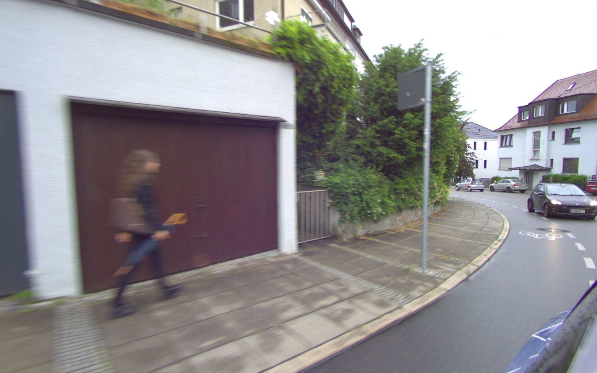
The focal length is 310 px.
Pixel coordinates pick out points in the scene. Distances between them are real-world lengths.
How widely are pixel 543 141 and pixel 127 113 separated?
147ft

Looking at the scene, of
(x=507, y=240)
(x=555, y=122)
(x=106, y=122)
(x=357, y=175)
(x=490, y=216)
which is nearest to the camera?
(x=106, y=122)

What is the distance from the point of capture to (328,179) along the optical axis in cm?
669

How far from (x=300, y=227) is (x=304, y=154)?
1716mm

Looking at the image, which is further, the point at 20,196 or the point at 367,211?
the point at 367,211

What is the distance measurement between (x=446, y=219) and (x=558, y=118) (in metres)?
34.5

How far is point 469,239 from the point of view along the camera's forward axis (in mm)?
7614

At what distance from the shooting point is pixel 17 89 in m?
3.12

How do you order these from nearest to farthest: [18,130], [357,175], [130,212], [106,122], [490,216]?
[130,212] < [18,130] < [106,122] < [357,175] < [490,216]

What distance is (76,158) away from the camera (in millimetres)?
3523

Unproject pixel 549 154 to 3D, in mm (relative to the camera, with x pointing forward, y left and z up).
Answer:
(34937, -28827, 3063)

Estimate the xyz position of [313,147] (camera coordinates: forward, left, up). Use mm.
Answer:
(7596, -468, 839)

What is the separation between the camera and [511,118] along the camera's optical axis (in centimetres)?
4210

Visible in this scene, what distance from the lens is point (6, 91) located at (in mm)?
3139

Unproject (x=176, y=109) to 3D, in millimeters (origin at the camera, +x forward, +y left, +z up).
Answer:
(3997, 1531, 916)

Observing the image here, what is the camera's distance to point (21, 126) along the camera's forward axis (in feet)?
10.5

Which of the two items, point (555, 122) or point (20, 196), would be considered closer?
point (20, 196)

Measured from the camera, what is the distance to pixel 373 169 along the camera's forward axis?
25.2ft

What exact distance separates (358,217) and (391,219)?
1.98 m

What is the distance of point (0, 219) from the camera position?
3.15 meters

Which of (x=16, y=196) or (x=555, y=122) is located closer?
(x=16, y=196)

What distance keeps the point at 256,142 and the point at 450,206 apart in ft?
44.9

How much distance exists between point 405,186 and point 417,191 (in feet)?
5.97
